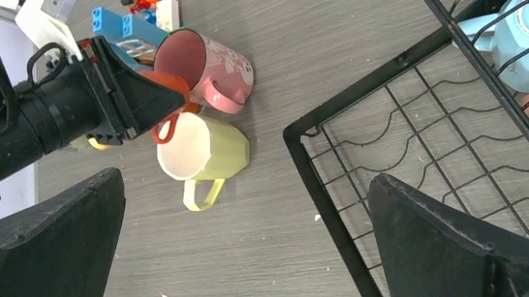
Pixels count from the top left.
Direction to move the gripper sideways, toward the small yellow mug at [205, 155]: left.
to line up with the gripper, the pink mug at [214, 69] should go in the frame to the right.
